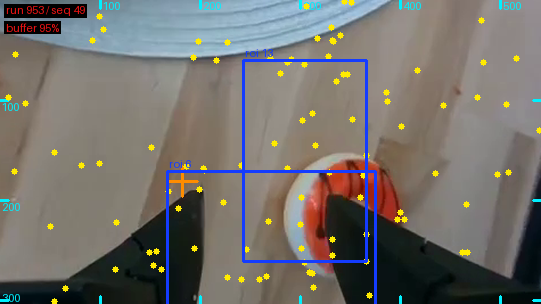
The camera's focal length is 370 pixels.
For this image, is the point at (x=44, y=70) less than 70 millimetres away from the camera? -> No
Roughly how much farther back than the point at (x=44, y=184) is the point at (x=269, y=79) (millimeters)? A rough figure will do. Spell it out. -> Twenty-nine millimetres
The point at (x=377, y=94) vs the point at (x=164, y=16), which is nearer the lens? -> The point at (x=164, y=16)
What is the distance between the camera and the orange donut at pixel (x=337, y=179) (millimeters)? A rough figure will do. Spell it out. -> One hundred forty-seven millimetres
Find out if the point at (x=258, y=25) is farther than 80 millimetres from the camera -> Yes
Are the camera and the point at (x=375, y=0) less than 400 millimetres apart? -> Yes
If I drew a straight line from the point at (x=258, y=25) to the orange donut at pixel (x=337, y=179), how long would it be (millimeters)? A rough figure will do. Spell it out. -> Sixty-nine millimetres
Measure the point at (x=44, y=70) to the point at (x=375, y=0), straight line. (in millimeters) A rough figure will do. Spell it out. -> One hundred thirty-nine millimetres
